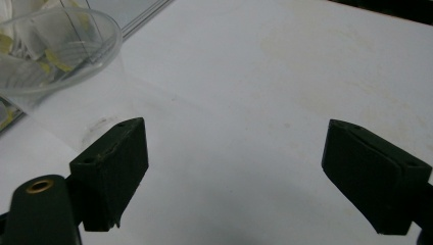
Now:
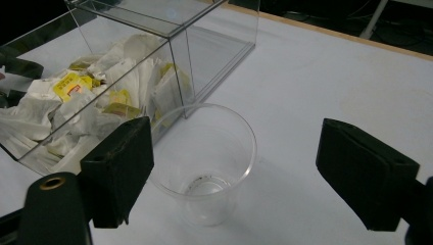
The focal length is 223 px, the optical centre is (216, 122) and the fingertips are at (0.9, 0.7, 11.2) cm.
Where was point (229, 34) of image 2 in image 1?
out of view
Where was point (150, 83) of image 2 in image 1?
[26, 8]
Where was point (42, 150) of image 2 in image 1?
out of view
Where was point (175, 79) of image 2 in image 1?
[62, 8]
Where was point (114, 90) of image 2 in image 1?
out of view
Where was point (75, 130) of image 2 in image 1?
out of view
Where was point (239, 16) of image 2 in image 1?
out of view
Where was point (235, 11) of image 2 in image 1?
out of view
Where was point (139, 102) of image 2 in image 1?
[14, 32]
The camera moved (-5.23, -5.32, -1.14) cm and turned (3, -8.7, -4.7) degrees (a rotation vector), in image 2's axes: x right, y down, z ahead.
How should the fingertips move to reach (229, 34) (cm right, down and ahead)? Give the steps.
Match in image 1: out of view, so can't triangulate
Estimated depth: about 27.2 cm
Right of the camera = (x - centre x) * depth / focal length = (229 - 216) * 27.2 / 223 = 1.6 cm
Down from the camera = (y - centre y) * depth / focal length = (34 - 122) * 27.2 / 223 = -10.7 cm
Offset = (right, down, depth) - fingertips = (1.6, -10.7, 27.2) - (0.9, 0.7, 11.2) = (0.7, -11.4, 16.0) cm
Would closing now pinch that exact spot? no
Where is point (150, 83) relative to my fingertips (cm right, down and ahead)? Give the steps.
Match in image 1: (26, 8)
Lens distortion: small
Corrected for the turn = (26, 8) rotated by (-3, 8.7, 4.7) degrees = (90, 21)
Disparity in y = 21 - 83 = -62 px
Pixels from centre = 21 - 122 = -101 px
Depth = (focal length * move down - pixels from centre * move ahead) / disparity = (223 * (-5.32) - (-101) * (-1.14)) / (-62) = (-1186.36 - 115.14) / (-62) = -1301.5 / (-62) = 21.0 cm
Right of the camera = (x - centre x) * depth / focal length = (150 - 216) * 21.0 / 223 = -6.2 cm
Down from the camera = (y - centre y) * depth / focal length = (83 - 122) * 21.0 / 223 = -3.7 cm
Offset = (right, down, depth) - fingertips = (-6.2, -3.7, 21.0) - (0.9, 0.7, 11.2) = (-7.1, -4.4, 9.8) cm
Would closing now pinch that exact spot? no
